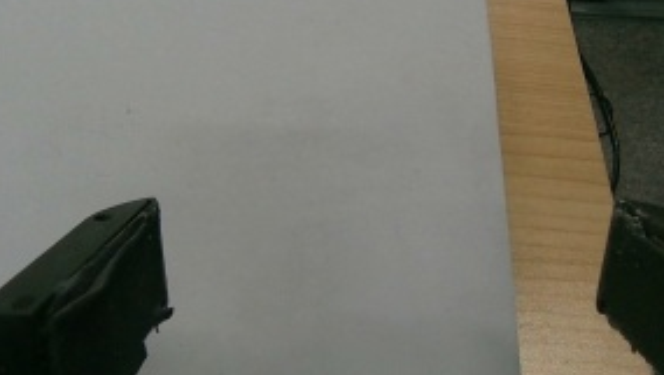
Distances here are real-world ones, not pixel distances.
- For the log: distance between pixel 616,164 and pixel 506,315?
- about 934 millimetres
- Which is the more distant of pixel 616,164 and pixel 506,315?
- pixel 616,164
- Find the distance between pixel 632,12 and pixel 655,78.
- about 220 millimetres
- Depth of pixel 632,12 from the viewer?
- about 1176 millimetres
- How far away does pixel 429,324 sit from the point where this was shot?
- about 119 millimetres
